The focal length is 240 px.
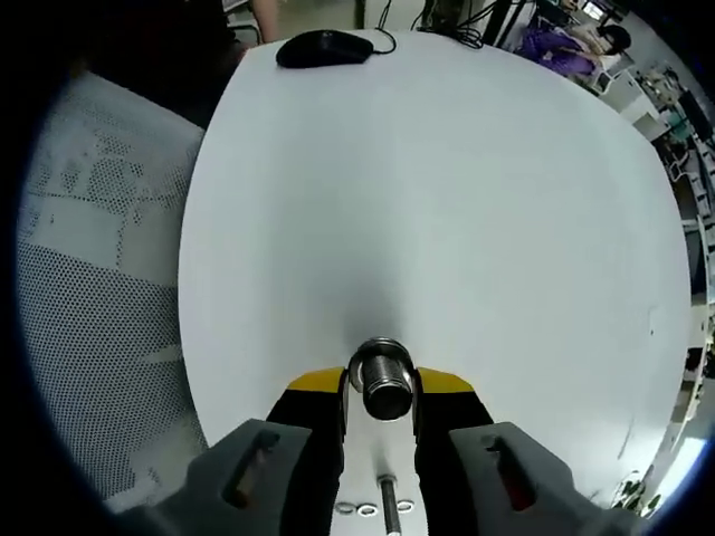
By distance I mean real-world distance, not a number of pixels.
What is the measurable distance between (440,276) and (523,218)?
94mm

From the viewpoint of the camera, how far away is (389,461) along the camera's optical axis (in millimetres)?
134

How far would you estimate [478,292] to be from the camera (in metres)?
0.156

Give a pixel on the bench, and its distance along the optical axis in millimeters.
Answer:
(447, 201), 166 millimeters

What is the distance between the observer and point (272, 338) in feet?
0.481

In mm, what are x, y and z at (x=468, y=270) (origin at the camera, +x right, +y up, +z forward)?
(68, -3, 159)

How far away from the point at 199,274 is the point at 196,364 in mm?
75

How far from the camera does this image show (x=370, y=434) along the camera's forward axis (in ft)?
0.453

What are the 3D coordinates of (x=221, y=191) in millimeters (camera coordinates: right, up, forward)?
(-128, 64, 163)

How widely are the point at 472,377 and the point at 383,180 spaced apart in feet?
0.524

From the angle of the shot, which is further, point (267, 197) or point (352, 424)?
point (267, 197)

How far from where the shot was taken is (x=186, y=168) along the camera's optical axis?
0.170 meters

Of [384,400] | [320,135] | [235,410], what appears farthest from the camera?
[320,135]

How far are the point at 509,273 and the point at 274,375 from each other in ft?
0.621

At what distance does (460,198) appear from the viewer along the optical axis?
0.167m

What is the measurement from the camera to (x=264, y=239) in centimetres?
15.7

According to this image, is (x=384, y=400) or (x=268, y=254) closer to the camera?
(x=384, y=400)

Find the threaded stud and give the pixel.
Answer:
(385, 382)

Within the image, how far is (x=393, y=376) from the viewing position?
91 mm
